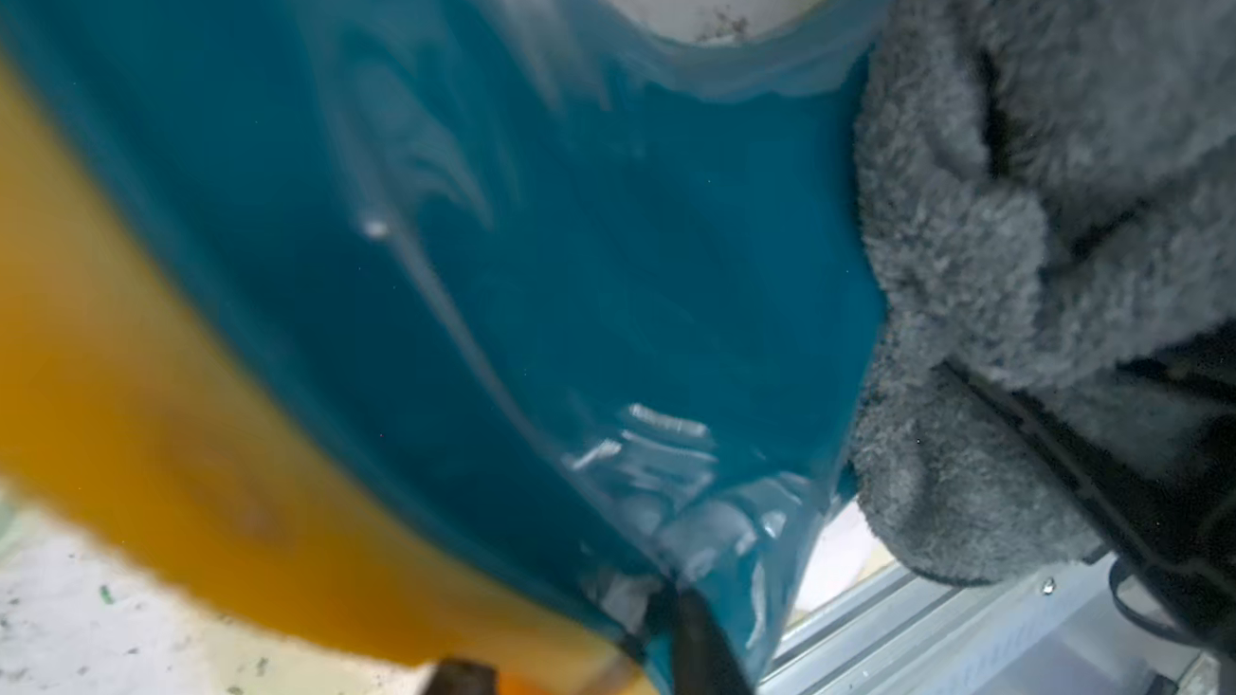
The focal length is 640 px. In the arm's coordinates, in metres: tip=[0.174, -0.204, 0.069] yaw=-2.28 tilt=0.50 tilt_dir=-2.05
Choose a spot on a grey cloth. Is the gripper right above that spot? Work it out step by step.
Grey cloth: at (1125, 117)
Going straight down, the gripper lands at: (464, 424)
Error right in the image ≈ 0.066 m
Error up in the image ≈ 0.069 m
Image right, in the arm's axes = (cos(yaw), sin(yaw)) = (cos(-2.28), sin(-2.28)) = (-0.651, -0.759)
Image up, in the arm's axes = (-sin(yaw), cos(yaw)) = (0.759, -0.651)
Move = error right × image right + error up × image up = 0.066 × (-0.651, -0.759) + 0.069 × (0.759, -0.651) = (0.009, -0.095) m
Target = tip + move = (0.174, -0.204) + (0.009, -0.095) = (0.183, -0.299) m
Distance to move = √(0.009² + (-0.095)²) = 0.095 m
Lined up (within 0.02 m)? 0.095 ≥ 0.02, so no
